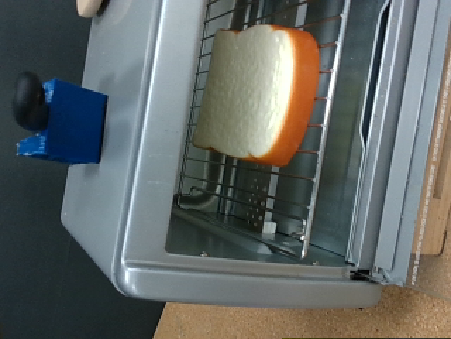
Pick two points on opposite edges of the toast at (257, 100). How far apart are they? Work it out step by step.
Actual size ≈ 9.7 cm
Edges: (245, 160), (273, 26)
Size in pixels = sqrt((273 - 245)^2 + (160 - 26)^2) = 137 px
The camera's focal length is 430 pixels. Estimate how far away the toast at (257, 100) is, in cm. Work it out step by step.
Distance = focal length * actual size / size in pixels = 430 * 9.7 / 137 = 30.4 cm
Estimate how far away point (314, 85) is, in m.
0.28
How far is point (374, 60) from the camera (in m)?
0.31
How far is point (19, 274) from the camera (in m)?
0.61
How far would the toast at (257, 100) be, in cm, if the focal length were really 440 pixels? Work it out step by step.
Distance = focal length * actual size / size in pixels = 440 * 9.7 / 137 = 31.2 cm
